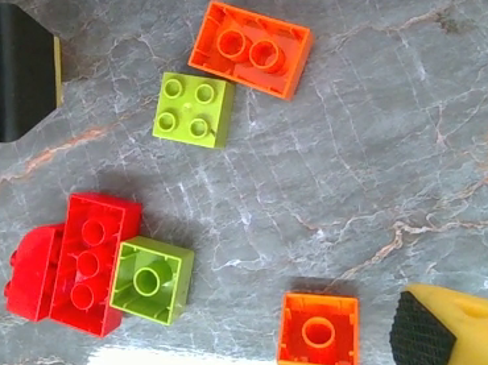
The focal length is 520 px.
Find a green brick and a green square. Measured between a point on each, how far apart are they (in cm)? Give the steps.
Green brick: pixel (153, 278), depth: about 24.7 cm
Green square: pixel (193, 110), depth: about 24.1 cm
Difference in the image plane: about 8.3 cm
Depth difference = 24.7 - 24.1 = 0.6 cm
Straight-line distance = sqrt(difference in the image plane^2 + depth difference^2) = sqrt(8.3^2 + 0.6^2) = 8.3 cm
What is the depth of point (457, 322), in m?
0.074
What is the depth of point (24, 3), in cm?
30.0
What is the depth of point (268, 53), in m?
0.239
